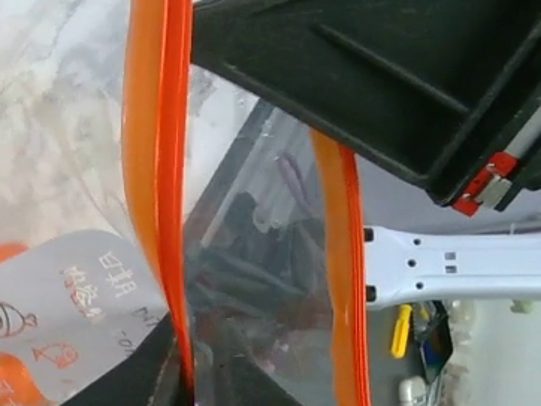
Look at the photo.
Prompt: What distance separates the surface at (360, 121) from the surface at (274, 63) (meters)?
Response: 0.030

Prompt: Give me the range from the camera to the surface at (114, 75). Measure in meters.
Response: 0.486

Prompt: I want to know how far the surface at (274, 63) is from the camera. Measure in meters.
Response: 0.164

